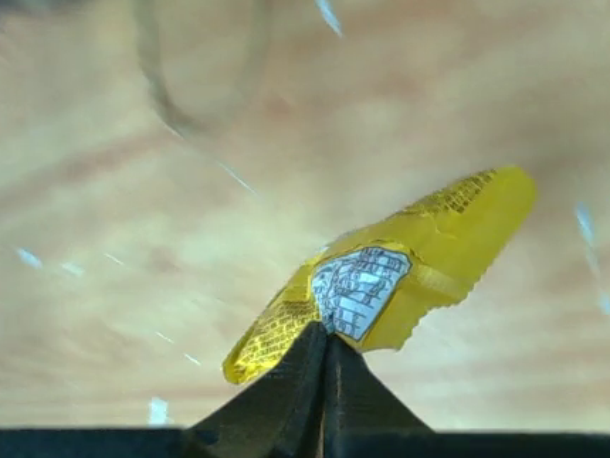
how far is point (x=534, y=73) from point (x=441, y=336) in real life -> My estimate is 113 millimeters.
delta depth point (x=95, y=401) vs point (x=239, y=433)? -> Estimated 281 millimeters.
Is it the case that point (x=441, y=336) is closer to the camera than point (x=27, y=133)? -> Yes.
camera to point (x=406, y=88) distance pls -> About 231 millimeters from the camera.
distance camera point (x=534, y=73) -> Depth: 205 millimeters.
